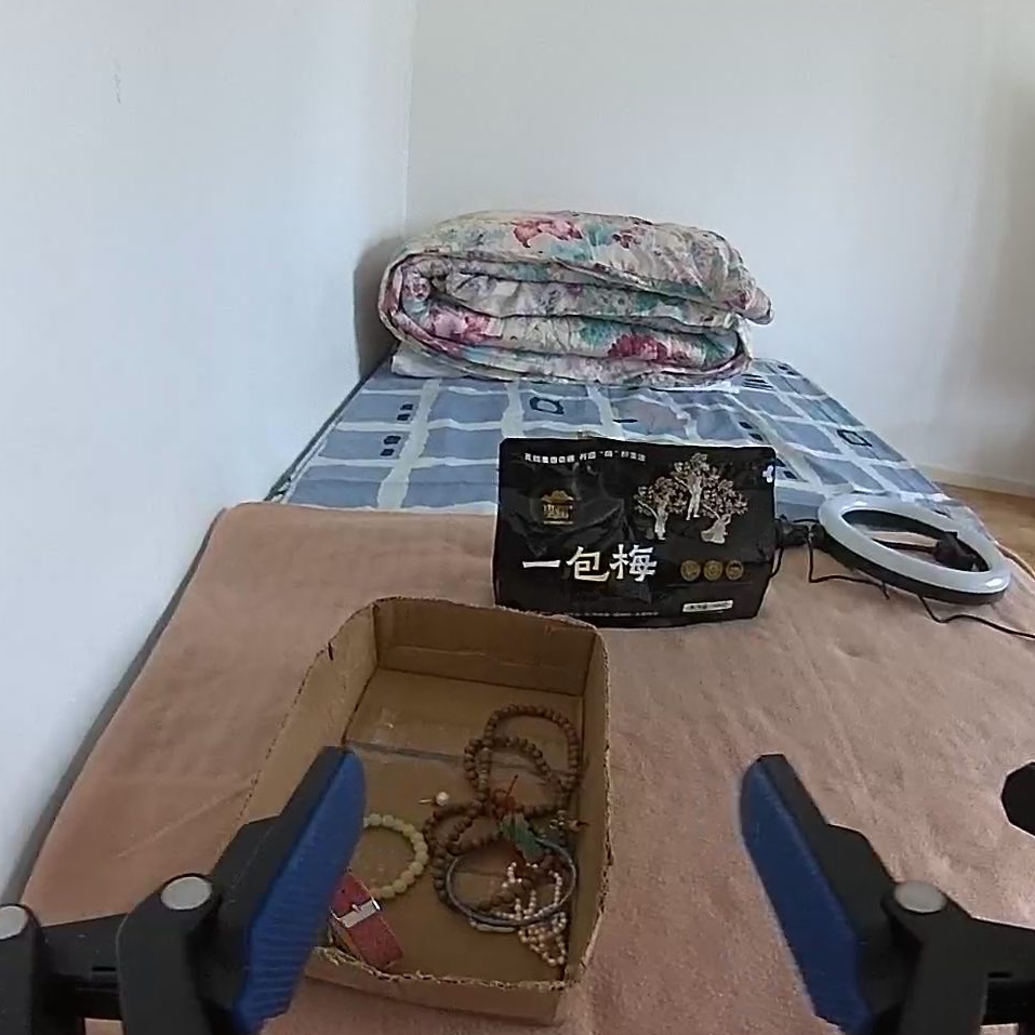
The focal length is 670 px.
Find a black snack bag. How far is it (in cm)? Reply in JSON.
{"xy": [629, 534], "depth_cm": 53.8}
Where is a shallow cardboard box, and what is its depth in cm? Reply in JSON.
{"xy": [413, 675], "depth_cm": 47.4}
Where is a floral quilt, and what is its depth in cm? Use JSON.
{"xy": [606, 300], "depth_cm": 115.7}
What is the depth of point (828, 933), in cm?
7.2
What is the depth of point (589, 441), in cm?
51.1
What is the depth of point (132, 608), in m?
0.469
